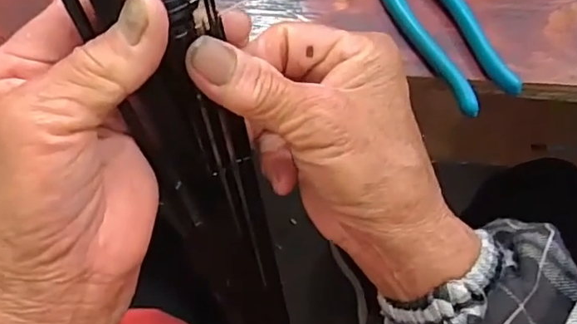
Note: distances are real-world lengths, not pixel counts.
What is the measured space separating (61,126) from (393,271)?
13.9 cm

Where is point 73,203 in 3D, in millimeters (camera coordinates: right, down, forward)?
(-70, 13, 191)

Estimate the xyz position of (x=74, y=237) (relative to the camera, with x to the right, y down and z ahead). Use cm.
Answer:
(-7.1, 2.5, 19.7)

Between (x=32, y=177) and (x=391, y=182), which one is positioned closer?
(x=32, y=177)

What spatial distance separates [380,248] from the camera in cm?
23.2

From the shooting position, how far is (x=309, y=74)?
0.798 feet

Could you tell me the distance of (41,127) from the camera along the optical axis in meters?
0.181

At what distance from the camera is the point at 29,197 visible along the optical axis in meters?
0.184

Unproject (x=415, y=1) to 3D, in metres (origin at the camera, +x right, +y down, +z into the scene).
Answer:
(0.080, -0.101, 0.348)

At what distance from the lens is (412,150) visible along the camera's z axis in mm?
223

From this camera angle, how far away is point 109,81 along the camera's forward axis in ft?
0.629

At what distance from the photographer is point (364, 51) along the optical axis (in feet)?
0.763

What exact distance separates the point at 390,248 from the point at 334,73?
75 millimetres

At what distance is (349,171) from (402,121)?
32 mm

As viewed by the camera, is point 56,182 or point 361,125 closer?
point 56,182

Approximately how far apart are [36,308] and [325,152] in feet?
0.372

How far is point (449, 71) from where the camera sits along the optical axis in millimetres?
310

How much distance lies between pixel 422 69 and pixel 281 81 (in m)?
0.136

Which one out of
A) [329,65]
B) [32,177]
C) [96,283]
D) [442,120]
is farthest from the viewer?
[442,120]

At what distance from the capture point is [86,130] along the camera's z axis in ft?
0.632

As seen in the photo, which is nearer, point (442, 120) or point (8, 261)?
point (8, 261)

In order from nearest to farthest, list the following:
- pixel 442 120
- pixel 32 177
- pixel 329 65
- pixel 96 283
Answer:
1. pixel 32 177
2. pixel 96 283
3. pixel 329 65
4. pixel 442 120

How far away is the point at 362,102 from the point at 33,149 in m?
0.117
